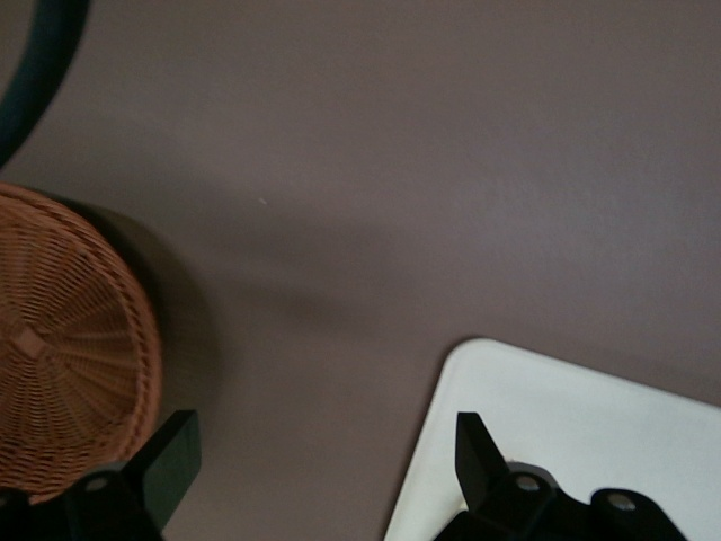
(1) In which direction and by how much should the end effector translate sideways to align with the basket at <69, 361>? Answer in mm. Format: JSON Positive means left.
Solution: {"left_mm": 262}
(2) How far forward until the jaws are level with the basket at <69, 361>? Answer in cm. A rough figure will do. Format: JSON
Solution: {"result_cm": 24}
